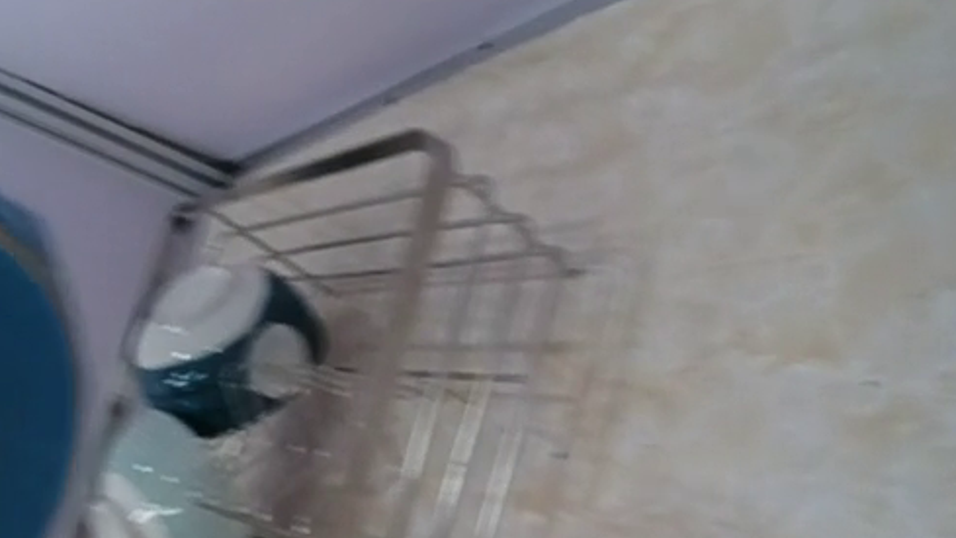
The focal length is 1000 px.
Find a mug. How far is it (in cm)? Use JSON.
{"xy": [231, 339], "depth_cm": 54.3}
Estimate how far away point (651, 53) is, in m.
0.476
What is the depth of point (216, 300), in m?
0.558
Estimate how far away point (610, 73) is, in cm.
49.7
